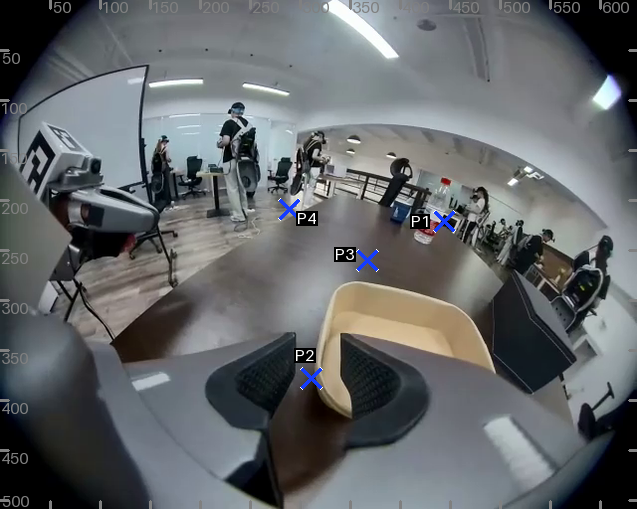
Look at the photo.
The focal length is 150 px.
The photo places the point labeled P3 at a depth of 0.3 m.
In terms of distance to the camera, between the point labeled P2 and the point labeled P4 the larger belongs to the point labeled P4.
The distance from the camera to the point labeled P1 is 3.4 m.
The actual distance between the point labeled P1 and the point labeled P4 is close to 4.1 m.
